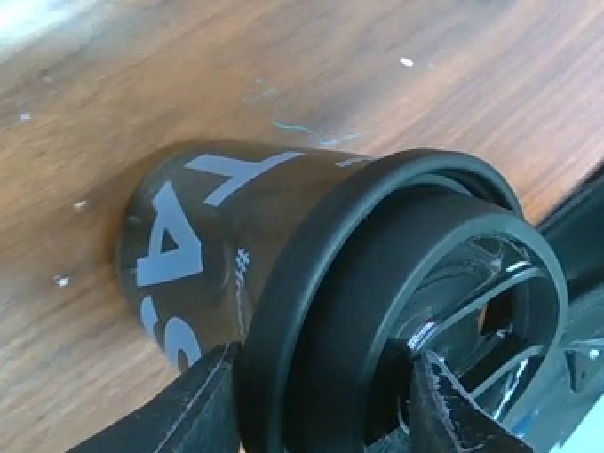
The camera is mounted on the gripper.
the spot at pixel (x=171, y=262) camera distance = 7 inches
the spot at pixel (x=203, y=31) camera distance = 8 inches
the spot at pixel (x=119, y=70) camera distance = 8 inches
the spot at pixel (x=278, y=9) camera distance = 9 inches
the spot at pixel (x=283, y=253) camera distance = 5 inches
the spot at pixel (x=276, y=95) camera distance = 9 inches
